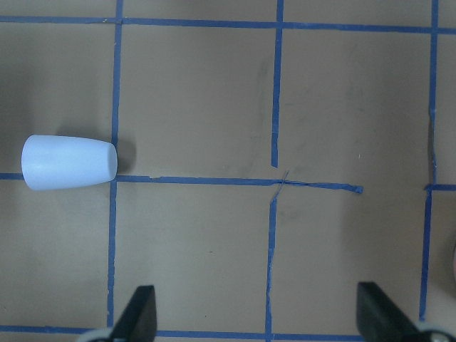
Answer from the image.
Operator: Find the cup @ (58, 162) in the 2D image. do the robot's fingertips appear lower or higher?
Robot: Lower.
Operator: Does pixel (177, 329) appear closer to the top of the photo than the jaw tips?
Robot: No.
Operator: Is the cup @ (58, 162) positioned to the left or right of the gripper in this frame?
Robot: Left.
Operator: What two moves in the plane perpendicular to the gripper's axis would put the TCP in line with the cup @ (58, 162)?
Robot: Left: 23.8 cm / up: 4.2 cm.
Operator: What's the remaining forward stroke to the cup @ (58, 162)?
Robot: ~27.5 cm.
